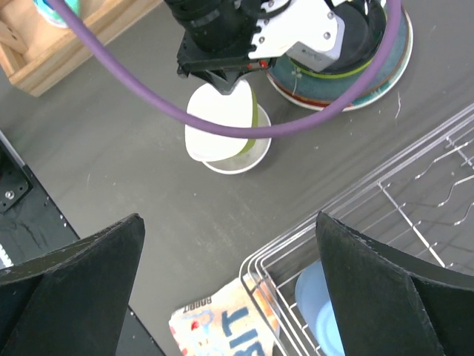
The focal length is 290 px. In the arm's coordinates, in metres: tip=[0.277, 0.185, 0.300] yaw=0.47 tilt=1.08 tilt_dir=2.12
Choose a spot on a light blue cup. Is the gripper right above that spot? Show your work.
Light blue cup: at (312, 294)
Spot straight below the gripper: (261, 233)
Offset right in the image ≈ 0.058 m
Offset up in the image ≈ -0.067 m
Image right, in the arm's axes = (cos(yaw), sin(yaw)) = (cos(0.47), sin(0.47)) = (0.892, 0.453)
Image up, in the arm's axes = (-sin(yaw), cos(yaw)) = (-0.453, 0.892)
Move = offset right × image right + offset up × image up = 0.058 × (0.892, 0.453) + (-0.067) × (-0.453, 0.892) = (0.082, -0.033) m
Goal = tip + move = (0.277, 0.185) + (0.082, -0.033) = (0.359, 0.152) m
Length of the move = √(0.082² + (-0.033)²) = 0.088 m
Lined up (within 0.02 m)? 0.088 ≥ 0.02, so no
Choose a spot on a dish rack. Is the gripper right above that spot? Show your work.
Dish rack: at (412, 204)
Spot straight below the gripper: (261, 233)
Offset right in the image ≈ 0.209 m
Offset up in the image ≈ 0.038 m
Image right, in the arm's axes = (cos(yaw), sin(yaw)) = (cos(0.47), sin(0.47)) = (0.892, 0.453)
Image up, in the arm's axes = (-sin(yaw), cos(yaw)) = (-0.453, 0.892)
Move = offset right × image right + offset up × image up = 0.209 × (0.892, 0.453) + 0.038 × (-0.453, 0.892) = (0.169, 0.129) m
Goal = tip + move = (0.277, 0.185) + (0.169, 0.129) = (0.446, 0.314) m
Length of the move = √(0.169² + 0.129²) = 0.213 m
Lined up (within 0.02 m)? 0.213 ≥ 0.02, so no
